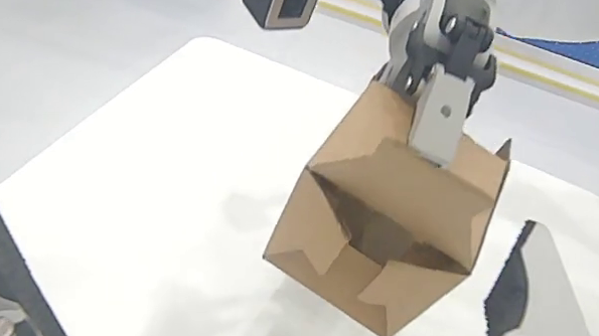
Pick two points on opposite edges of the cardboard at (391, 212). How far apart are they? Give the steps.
Physical size: about 8.1 cm
Edges: (305, 169), (477, 255)
Apparent size = sqrt((477 - 305)^2 + (255 - 169)^2) = 192 px
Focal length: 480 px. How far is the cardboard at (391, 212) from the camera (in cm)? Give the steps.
Depth = focal length * physical size / apparent size = 480 * 8.1 / 192 = 20.2 cm
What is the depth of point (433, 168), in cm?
21.8
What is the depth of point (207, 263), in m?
0.360
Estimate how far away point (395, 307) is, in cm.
23.0
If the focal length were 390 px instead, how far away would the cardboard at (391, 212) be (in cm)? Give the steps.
Depth = focal length * physical size / apparent size = 390 * 8.1 / 192 = 16.5 cm
